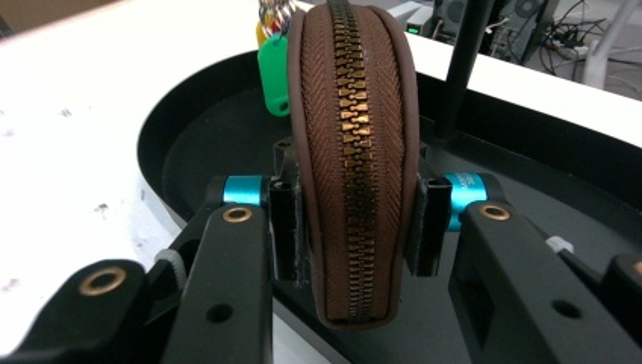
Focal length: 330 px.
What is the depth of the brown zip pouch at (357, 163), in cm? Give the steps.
Physical span: about 2.9 cm
Endpoints: (300, 168), (416, 158)
Apparent span = sqrt((416 - 300)^2 + (168 - 158)^2) = 116 px
Depth = focal length * physical span / apparent span = 330 * 2.9 / 116 = 8.2 cm
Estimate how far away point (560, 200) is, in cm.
16.5
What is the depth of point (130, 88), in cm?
26.8
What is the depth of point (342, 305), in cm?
9.3
